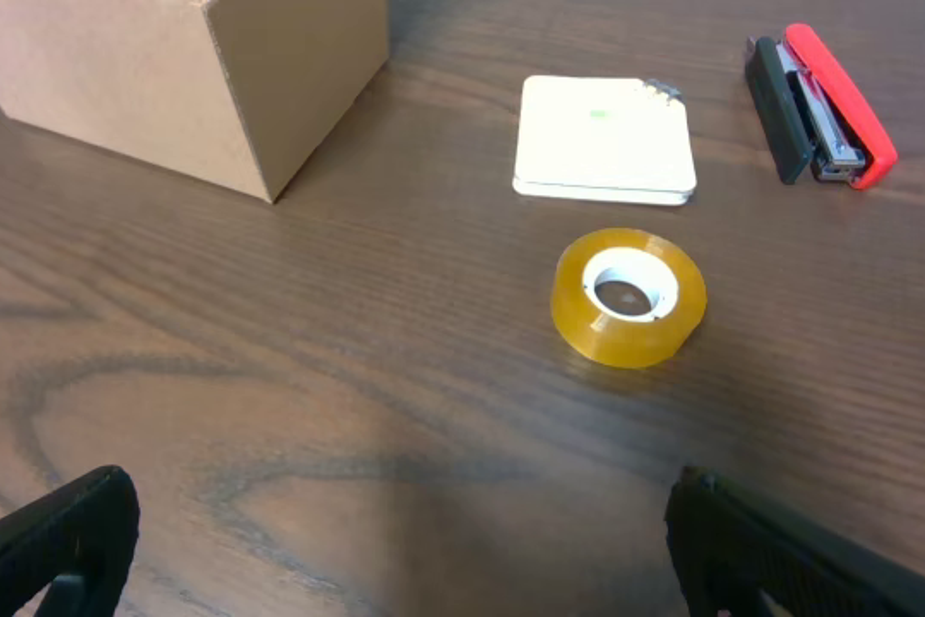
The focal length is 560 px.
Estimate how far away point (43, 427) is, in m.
0.22
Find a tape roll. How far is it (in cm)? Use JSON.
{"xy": [626, 340], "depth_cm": 20.3}
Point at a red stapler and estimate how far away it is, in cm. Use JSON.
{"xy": [823, 127], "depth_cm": 25.4}
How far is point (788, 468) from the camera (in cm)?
18.7
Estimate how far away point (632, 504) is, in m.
0.18
